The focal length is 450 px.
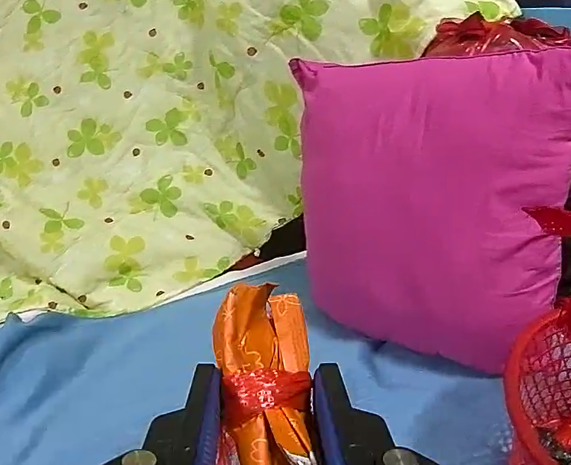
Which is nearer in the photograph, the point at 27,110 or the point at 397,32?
the point at 397,32

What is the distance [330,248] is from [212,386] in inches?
18.55

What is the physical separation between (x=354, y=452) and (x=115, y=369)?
0.658 metres

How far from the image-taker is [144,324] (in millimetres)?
765

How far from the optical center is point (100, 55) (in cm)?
94.0

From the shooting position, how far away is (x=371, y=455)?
8.1 centimetres

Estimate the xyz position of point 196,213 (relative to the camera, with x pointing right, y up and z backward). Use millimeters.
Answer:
(-199, 43, -986)

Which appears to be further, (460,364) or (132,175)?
(132,175)

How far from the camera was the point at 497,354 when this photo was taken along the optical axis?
44.9cm

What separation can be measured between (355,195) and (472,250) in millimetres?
156

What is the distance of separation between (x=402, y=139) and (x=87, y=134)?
0.787m

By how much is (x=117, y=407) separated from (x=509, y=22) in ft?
2.458

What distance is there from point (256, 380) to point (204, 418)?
2.2 cm

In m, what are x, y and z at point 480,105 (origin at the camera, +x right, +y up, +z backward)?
(0.190, 0.125, -0.394)

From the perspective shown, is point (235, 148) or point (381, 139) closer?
point (381, 139)

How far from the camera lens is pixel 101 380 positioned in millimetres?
622

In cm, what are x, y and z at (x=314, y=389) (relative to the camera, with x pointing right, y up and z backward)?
(0.8, -4.2, -11.4)

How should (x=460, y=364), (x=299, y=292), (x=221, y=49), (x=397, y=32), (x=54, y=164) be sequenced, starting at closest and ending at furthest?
(x=460, y=364) → (x=397, y=32) → (x=299, y=292) → (x=221, y=49) → (x=54, y=164)

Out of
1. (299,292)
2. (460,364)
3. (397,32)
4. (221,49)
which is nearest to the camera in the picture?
(460,364)

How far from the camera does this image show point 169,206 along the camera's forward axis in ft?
3.228

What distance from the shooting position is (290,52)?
2.499 feet

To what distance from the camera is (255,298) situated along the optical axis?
0.124 metres

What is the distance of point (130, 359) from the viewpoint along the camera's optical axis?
2.190 feet
